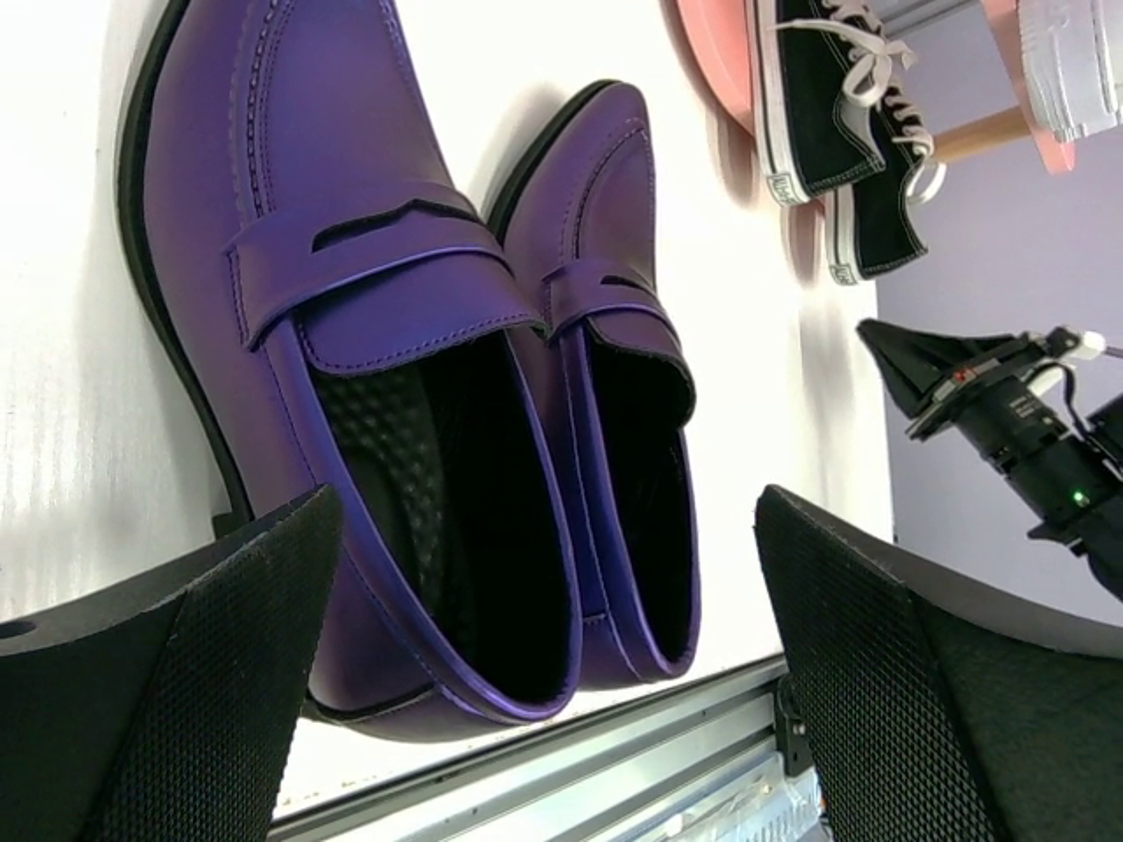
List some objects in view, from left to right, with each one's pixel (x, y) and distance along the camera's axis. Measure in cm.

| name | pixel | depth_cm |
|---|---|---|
| purple loafer shoe | [302, 249] | 19.2 |
| purple loafer shoe | [613, 386] | 30.1 |
| black canvas sneaker | [820, 67] | 50.0 |
| black canvas sneaker | [869, 230] | 57.0 |

